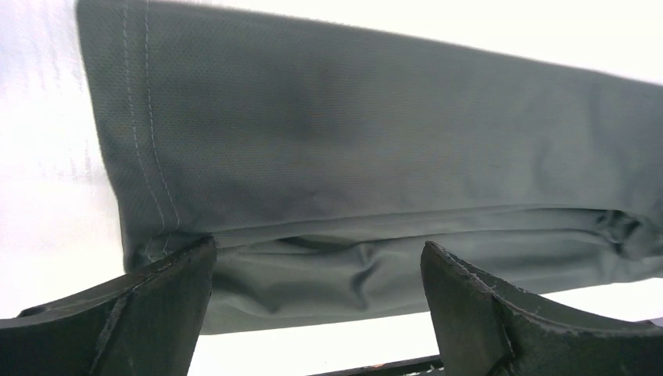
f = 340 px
**Question:** hmm, the dark grey t-shirt seen at column 352, row 141... left of my hand or right?
**Answer:** Right.

**Question:** Determine if the end effector, advanced 2.5 centimeters along its pointing direction, would still be short of the dark grey t-shirt seen at column 352, row 141.
**Answer:** Yes.

